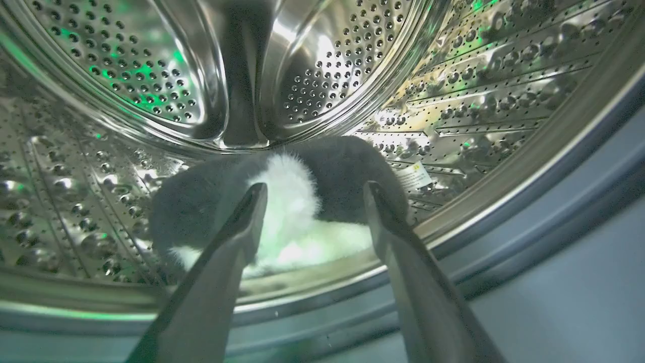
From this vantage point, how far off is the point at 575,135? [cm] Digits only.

11.7

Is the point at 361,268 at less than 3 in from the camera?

No

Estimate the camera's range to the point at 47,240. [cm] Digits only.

11.8

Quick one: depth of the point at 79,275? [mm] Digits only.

118

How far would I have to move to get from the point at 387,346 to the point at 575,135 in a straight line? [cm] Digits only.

14.1

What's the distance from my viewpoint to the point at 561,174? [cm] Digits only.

11.8

